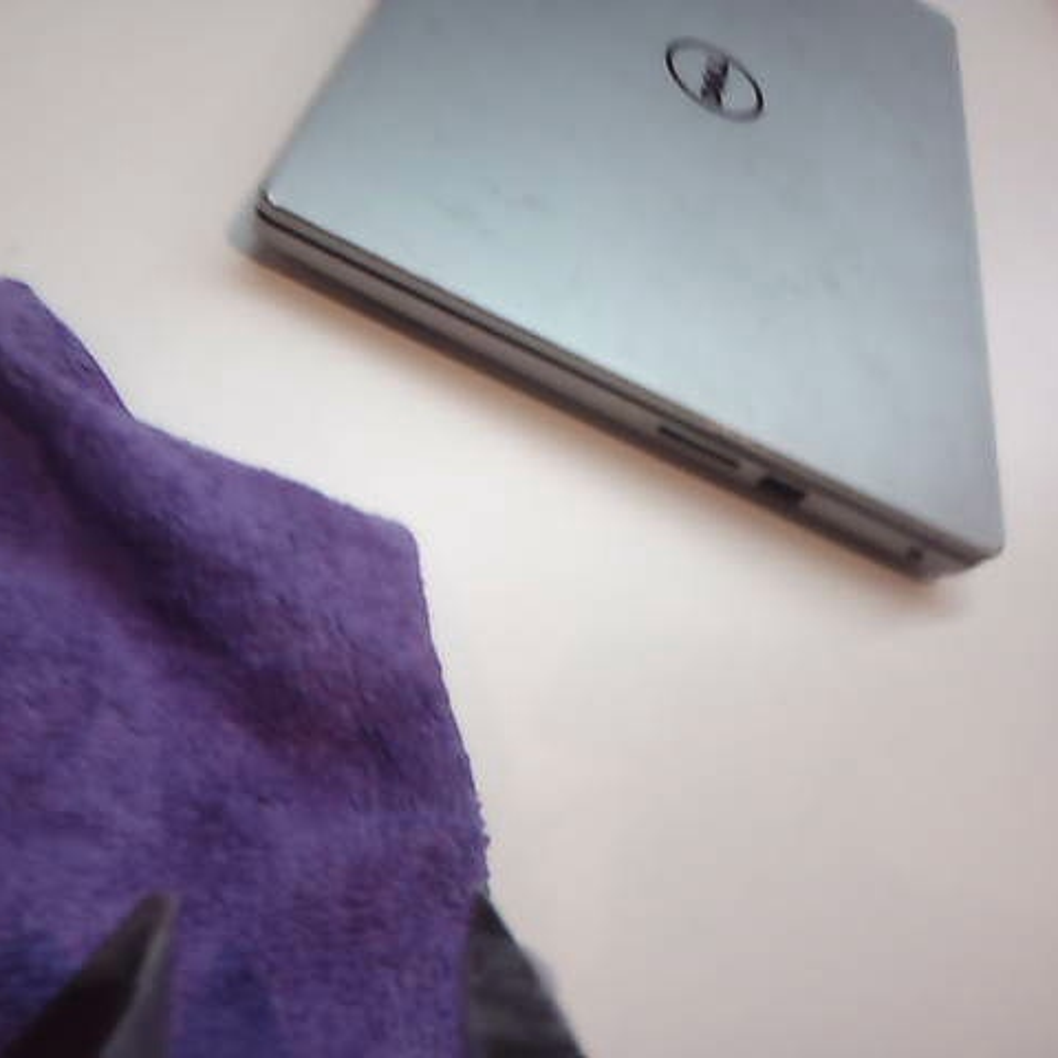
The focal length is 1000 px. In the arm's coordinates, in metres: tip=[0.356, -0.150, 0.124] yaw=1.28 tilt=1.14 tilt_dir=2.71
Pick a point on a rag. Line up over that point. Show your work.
Rag: at (71, 708)
Where the gripper would land: (222, 1024)
Error right in the image ≈ -0.030 m
Error up in the image ≈ 0.046 m
Image right, in the arm's axes = (cos(yaw), sin(yaw)) = (cos(1.28), sin(1.28)) = (0.287, 0.958)
Image up, in the arm's axes = (-sin(yaw), cos(yaw)) = (-0.958, 0.287)
Move = error right * image right + error up * image up = -0.030 * (0.287, 0.958) + 0.046 * (-0.958, 0.287) = (-0.053, -0.016) m
New position = tip + move = (0.356, -0.150) + (-0.053, -0.016) = (0.303, -0.166) m
Length of the move = sqrt((-0.053)^2 + (-0.016)^2) = 0.055 m
Lined up already (within 0.02 m)? 0.055 >= 0.02, so no
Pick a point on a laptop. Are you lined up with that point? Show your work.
Laptop: at (686, 241)
Where the gripper would land: (222, 1024)
Error right in the image ≈ 0.112 m
Error up in the image ≈ 0.223 m
Image right, in the arm's axes = (cos(yaw), sin(yaw)) = (cos(1.28), sin(1.28)) = (0.287, 0.958)
Image up, in the arm's axes = (-sin(yaw), cos(yaw)) = (-0.958, 0.287)
Move = error right * image right + error up * image up = 0.112 * (0.287, 0.958) + 0.223 * (-0.958, 0.287) = (-0.181, 0.171) m
New position = tip + move = (0.356, -0.150) + (-0.181, 0.171) = (0.175, 0.021) m
Length of the move = sqrt((-0.181)^2 + 0.171^2) = 0.249 m
Lined up (within 0.02 m)? 0.249 >= 0.02, so no
